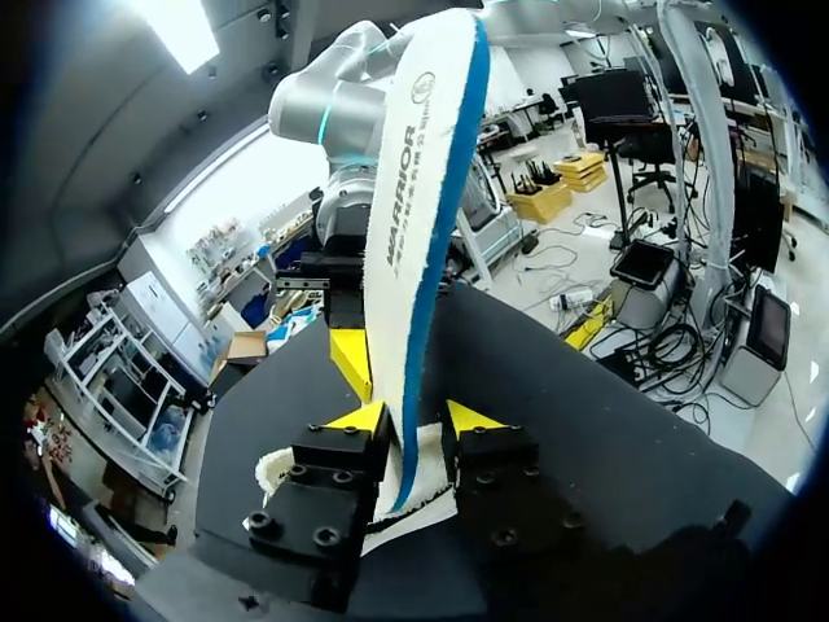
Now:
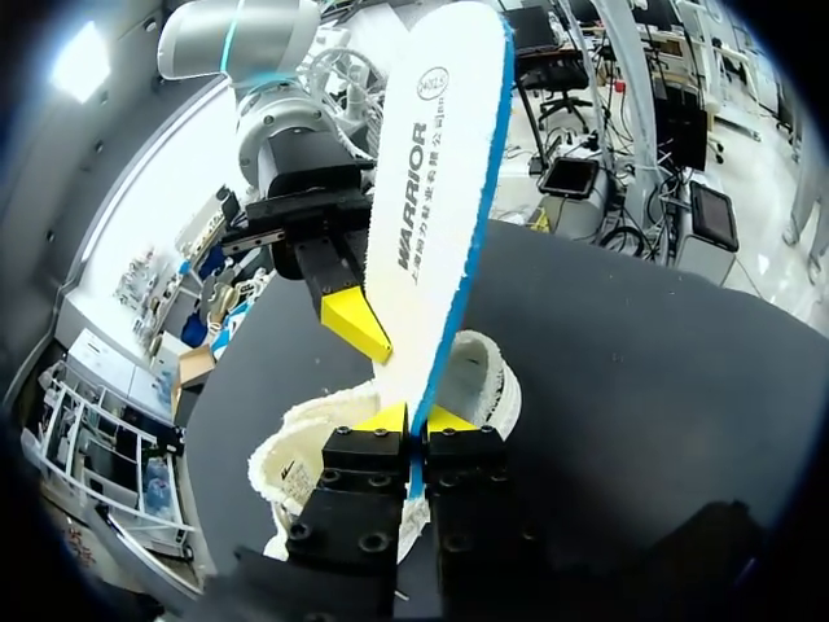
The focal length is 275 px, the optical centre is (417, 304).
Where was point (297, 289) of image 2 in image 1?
hidden
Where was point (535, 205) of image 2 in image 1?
[607, 283]
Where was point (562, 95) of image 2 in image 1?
[655, 168]
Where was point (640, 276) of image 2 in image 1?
[633, 413]
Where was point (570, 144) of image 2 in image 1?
[651, 227]
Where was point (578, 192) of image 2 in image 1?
[646, 282]
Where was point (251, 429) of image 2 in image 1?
[276, 427]
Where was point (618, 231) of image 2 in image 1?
[677, 327]
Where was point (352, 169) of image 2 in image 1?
hidden
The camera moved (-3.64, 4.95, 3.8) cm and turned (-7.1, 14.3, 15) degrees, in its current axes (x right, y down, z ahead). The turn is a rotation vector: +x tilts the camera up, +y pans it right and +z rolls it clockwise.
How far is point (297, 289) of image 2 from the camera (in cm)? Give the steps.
Match in image 1: hidden, so can't triangulate
Depth by eye ≈ 43.7 cm
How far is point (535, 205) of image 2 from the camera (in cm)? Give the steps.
Match in image 1: (607, 283)
Lens distortion: too large to triangulate
Depth by eye ≈ 135.6 cm
